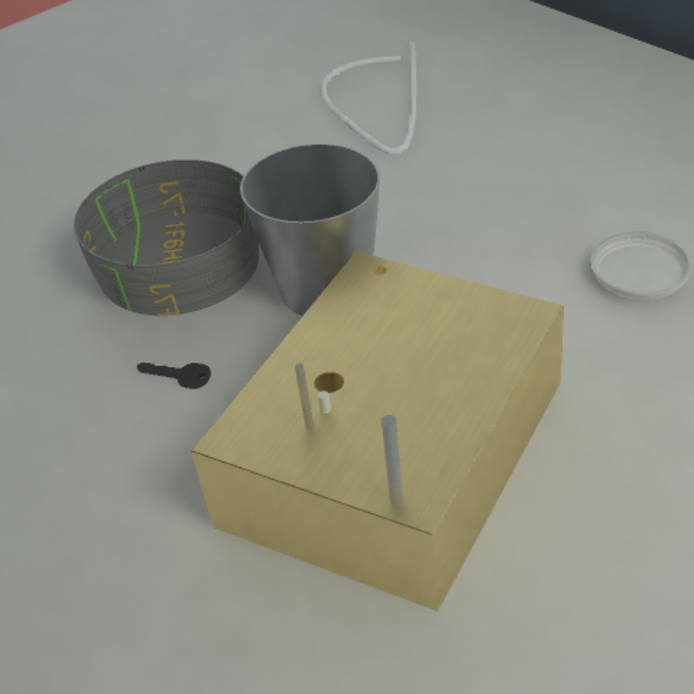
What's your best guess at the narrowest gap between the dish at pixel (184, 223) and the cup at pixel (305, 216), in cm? 1.2 cm
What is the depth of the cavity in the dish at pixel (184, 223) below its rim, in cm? 4.3 cm
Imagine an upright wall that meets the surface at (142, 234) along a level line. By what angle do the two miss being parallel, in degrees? 89°
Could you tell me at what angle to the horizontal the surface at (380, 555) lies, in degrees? 90°
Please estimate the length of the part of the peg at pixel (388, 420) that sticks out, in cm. 5.5 cm
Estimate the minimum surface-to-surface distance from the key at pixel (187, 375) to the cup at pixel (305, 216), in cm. 6.9 cm
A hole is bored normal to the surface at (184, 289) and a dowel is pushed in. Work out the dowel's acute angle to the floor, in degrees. 7°
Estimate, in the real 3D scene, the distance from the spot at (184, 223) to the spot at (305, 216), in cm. 11.0 cm
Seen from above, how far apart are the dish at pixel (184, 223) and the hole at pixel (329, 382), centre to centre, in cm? 22.3 cm
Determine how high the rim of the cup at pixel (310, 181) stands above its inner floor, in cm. 8.4 cm
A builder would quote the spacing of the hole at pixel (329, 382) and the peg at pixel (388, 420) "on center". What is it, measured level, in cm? 9.0 cm
